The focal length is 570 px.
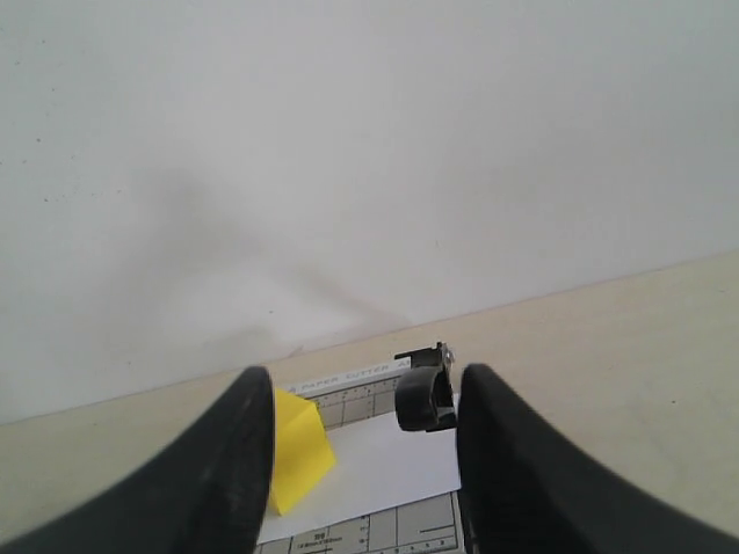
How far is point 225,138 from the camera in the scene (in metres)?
0.61

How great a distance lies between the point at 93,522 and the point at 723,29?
0.65m

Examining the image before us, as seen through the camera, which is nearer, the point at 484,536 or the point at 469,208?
the point at 484,536

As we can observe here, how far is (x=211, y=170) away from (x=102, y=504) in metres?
0.59

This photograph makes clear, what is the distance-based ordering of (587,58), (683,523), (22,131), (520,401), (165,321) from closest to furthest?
(683,523)
(520,401)
(587,58)
(22,131)
(165,321)

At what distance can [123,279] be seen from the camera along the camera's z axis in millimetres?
696

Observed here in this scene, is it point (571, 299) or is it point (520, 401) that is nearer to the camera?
point (520, 401)

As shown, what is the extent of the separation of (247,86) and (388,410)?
35.0cm

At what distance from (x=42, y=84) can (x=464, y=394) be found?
0.64m

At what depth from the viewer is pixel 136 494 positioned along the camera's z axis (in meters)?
0.07

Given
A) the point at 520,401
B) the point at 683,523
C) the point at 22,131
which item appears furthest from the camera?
the point at 22,131

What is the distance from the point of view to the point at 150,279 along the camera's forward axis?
0.69 m

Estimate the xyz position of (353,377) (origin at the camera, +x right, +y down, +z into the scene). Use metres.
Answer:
(-0.016, 0.100, 0.574)

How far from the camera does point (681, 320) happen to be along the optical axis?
0.56 m

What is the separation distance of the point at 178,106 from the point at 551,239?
430 millimetres

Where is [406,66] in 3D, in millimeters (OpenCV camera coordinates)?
(37, -209, 561)

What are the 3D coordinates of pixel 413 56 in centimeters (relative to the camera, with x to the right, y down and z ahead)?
(4.3, -21.8, 55.6)

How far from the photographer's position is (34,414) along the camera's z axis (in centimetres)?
80.1

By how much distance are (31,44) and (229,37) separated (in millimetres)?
201

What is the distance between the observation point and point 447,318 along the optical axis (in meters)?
0.70

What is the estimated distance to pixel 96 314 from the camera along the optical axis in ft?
2.37

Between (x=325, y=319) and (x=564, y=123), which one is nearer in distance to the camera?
(x=564, y=123)

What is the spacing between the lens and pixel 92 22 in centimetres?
55.5
